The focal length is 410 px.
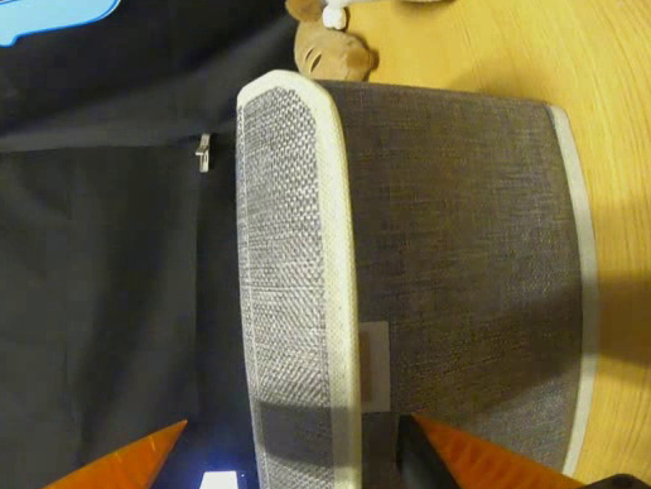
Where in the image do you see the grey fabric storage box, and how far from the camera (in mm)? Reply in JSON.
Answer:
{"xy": [453, 291], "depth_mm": 163}

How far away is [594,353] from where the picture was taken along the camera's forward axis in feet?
0.605

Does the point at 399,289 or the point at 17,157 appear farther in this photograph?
the point at 17,157

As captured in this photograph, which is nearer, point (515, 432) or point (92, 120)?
point (515, 432)

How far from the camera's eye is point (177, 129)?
40.51 inches

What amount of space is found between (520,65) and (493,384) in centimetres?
22.4

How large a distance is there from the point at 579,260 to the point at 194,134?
1043mm

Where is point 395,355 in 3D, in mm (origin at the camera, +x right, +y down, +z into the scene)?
(27, 49, 152)

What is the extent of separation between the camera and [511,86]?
246 millimetres

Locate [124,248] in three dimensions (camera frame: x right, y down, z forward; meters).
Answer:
(-0.541, 0.009, 1.025)

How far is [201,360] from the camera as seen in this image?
1009mm

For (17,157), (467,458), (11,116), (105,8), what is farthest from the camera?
(17,157)

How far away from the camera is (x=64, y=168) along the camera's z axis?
3.357 feet

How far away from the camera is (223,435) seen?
0.990 metres

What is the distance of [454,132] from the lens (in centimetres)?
17.4

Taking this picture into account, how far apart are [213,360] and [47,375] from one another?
529mm

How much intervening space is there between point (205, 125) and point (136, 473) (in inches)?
42.08

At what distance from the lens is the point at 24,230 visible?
998 mm
